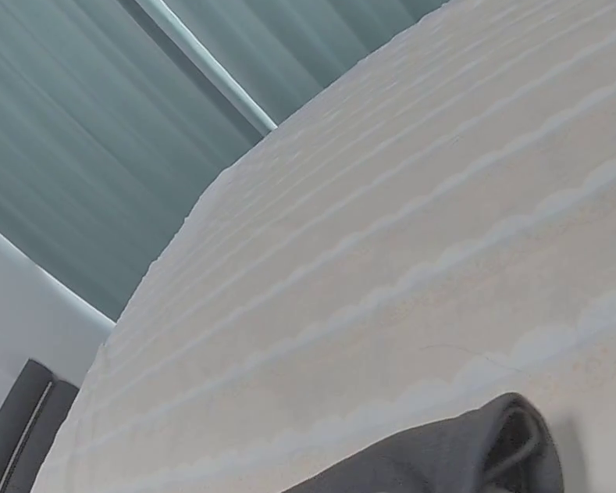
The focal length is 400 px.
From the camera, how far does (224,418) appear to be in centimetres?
26.9

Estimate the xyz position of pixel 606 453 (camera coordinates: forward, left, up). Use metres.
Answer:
(0.085, -0.083, -0.060)

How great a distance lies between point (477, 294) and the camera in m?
0.17

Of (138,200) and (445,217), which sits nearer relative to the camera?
(445,217)

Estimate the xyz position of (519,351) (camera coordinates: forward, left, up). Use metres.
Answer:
(0.134, -0.078, -0.039)

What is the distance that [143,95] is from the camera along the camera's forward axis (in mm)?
1586

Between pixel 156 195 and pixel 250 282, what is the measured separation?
62.48 inches

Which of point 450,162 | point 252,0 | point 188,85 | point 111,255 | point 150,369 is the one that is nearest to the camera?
point 450,162

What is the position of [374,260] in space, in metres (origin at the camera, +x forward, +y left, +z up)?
(0.262, -0.043, -0.009)

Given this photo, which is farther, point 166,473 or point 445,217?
point 166,473

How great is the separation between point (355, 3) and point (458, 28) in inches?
32.05

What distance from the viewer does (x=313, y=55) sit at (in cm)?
139.8

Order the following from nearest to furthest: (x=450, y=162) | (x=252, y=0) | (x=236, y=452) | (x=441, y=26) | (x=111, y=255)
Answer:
(x=236, y=452), (x=450, y=162), (x=441, y=26), (x=252, y=0), (x=111, y=255)

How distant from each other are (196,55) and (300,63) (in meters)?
0.38

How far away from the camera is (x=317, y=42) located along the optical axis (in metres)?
1.37

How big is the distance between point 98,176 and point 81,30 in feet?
2.07

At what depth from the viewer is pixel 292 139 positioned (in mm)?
860

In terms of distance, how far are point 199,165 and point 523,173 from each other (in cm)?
165.2

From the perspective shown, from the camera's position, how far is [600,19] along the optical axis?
0.28 metres

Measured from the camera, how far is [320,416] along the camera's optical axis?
196 millimetres

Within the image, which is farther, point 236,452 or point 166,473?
point 166,473

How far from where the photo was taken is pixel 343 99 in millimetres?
790

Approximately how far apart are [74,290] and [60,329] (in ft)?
0.81
